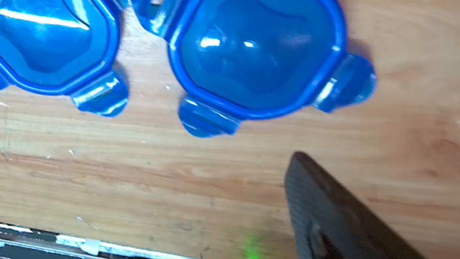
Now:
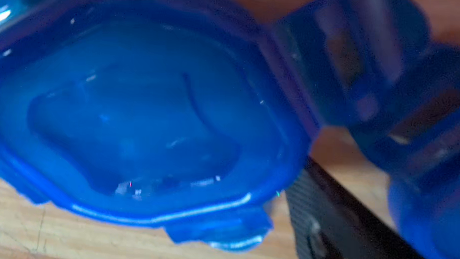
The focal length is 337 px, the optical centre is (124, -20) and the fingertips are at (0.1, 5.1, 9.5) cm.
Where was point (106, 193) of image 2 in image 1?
[36, 70]
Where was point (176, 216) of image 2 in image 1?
[74, 83]
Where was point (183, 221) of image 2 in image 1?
[78, 87]
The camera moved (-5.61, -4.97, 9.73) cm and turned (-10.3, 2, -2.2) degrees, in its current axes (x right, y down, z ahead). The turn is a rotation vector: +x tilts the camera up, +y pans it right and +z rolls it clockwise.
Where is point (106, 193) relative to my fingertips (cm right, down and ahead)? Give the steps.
In image 1: (36, 70)
Lens distortion: small
Without the rotation = (36, 70) rotated by (10.3, -2, 2.2) degrees = (24, 4)
Parallax in y = 4 - 193 = -189 px
Pixels from centre = 4 - (-20) = 24 px
Depth = (focal length * move down - pixels from centre * move ahead) / parallax = (337 * (-4.97) - 24 * 9.73) / (-189) = (-1674.89 - 233.52) / (-189) = -1908.41 / (-189) = 10.1 cm
Right of the camera ≈ -0.5 cm
Down from the camera ≈ 6.0 cm
From the fingertips = (right, down, depth) - fingertips = (-0.5, 6.0, 10.1) - (0.1, 5.1, 9.5) = (-0.6, 0.9, 0.6) cm
Between the fingers? maybe
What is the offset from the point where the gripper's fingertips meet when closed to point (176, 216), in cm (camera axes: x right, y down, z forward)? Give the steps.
In image 1: (74, 83)
Lens distortion: small
Without the rotation = (74, 83) rotated by (10.3, -2, 2.2) degrees = (61, 18)
Parallax in y = 18 - 216 = -198 px
Pixels from centre = 18 - (-20) = 38 px
Depth = (focal length * move down - pixels from centre * move ahead) / parallax = (337 * (-4.97) - 38 * 9.73) / (-198) = (-1674.89 - 369.74) / (-198) = -2044.63 / (-198) = 10.3 cm
Right of the camera ≈ 1.6 cm
Down from the camera ≈ 6.7 cm
From the fingertips = (right, down, depth) - fingertips = (1.6, 6.7, 10.3) - (0.1, 5.1, 9.5) = (1.5, 1.6, 0.8) cm
Between the fingers? no
